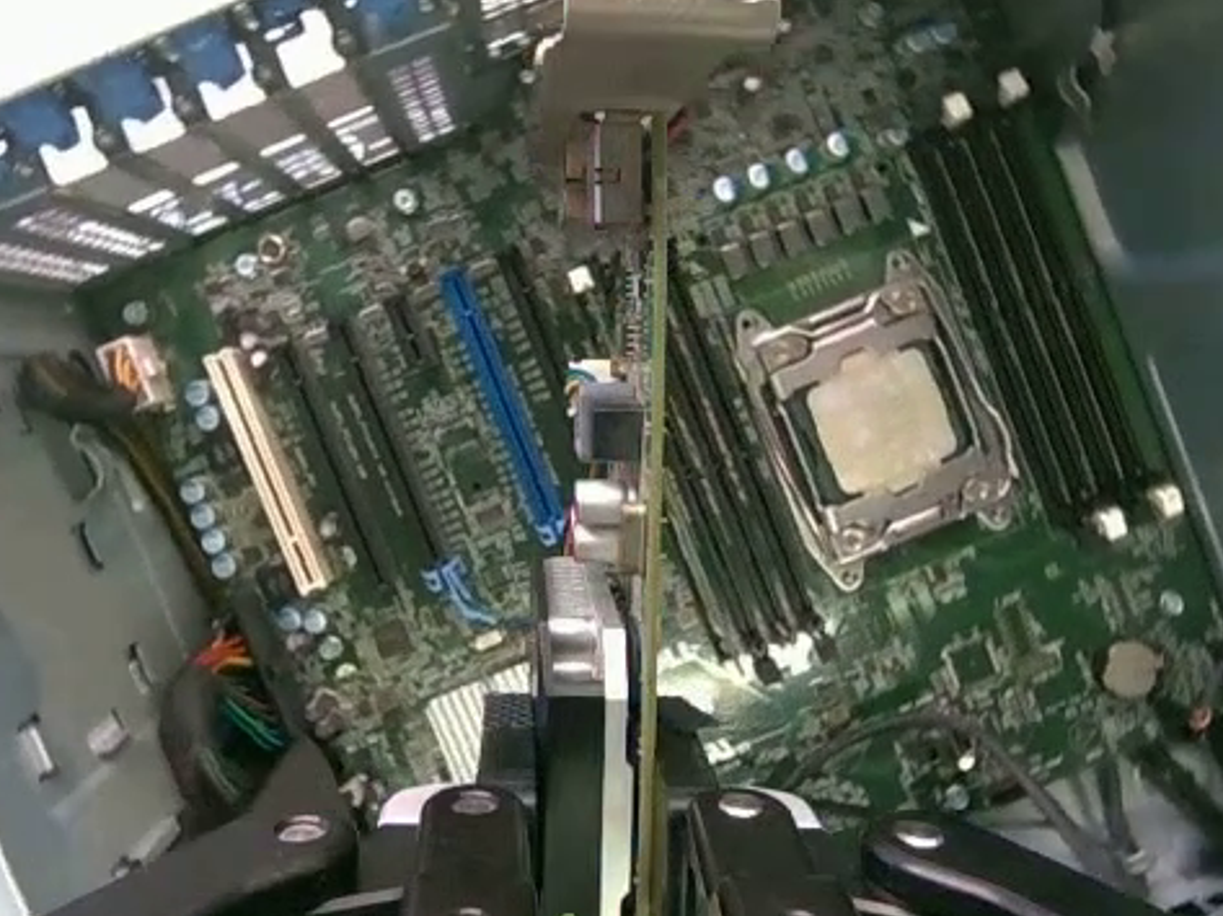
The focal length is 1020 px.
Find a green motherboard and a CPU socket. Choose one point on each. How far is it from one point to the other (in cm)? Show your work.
Green motherboard: pixel (820, 177), depth ≈ 34.6 cm
CPU socket: pixel (885, 436), depth ≈ 34.3 cm
Offset in the image plane ≈ 9.0 cm
Depth offset = 34.6 - 34.3 = 0.3 cm
Straight-line distance = √(offset in the image plane² + depth offset²) = √(9.0² + 0.3²) = 9.0 cm
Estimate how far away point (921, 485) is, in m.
0.345
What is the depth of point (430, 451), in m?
0.350
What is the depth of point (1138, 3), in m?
0.281
